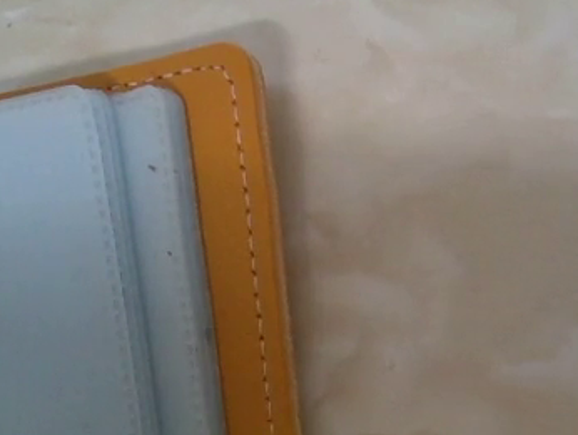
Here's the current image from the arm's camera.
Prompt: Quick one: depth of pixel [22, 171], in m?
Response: Approximately 0.098 m

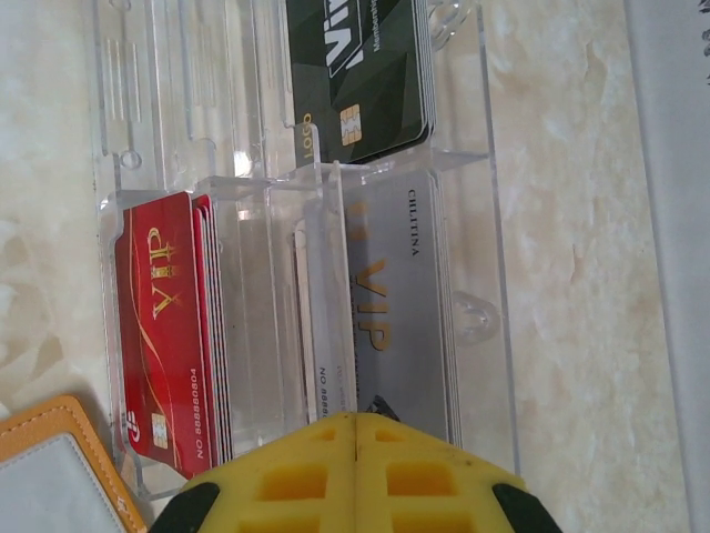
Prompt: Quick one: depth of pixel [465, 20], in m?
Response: Approximately 0.263 m

